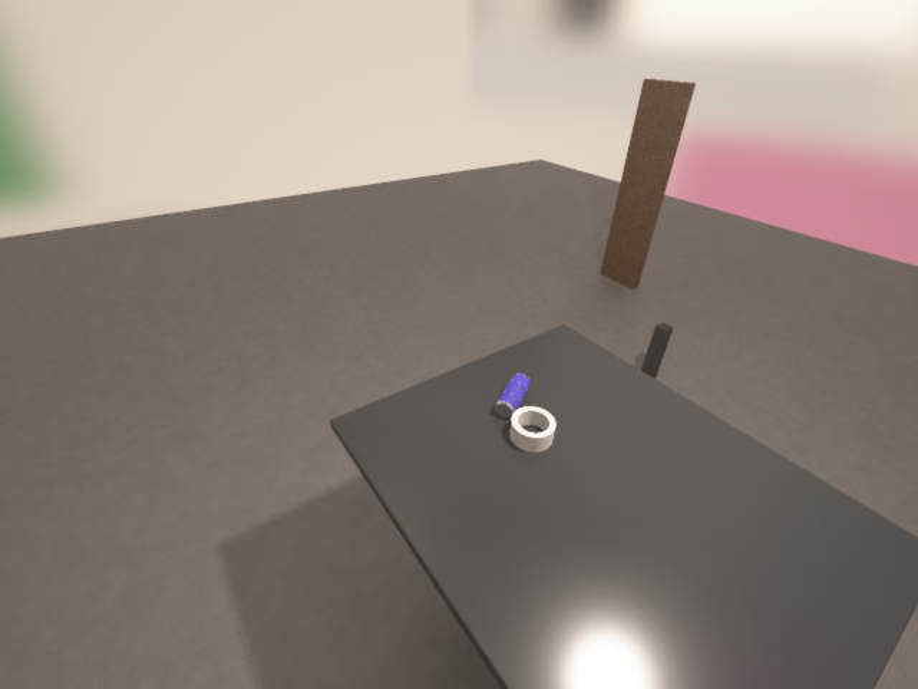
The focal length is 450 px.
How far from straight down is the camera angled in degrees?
56°

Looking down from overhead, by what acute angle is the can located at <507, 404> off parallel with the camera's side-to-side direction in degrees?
64°

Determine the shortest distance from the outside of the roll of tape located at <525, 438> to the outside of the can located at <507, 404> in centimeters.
1.1cm

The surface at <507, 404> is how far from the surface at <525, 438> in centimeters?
10.9cm

